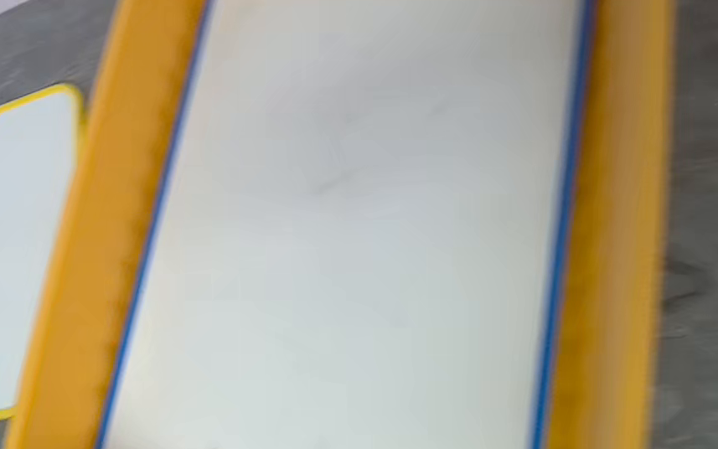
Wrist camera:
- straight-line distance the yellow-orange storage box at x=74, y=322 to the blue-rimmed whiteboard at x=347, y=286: 14.3 cm
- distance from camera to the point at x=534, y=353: 26.8 cm
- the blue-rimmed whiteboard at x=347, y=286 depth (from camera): 29.1 cm
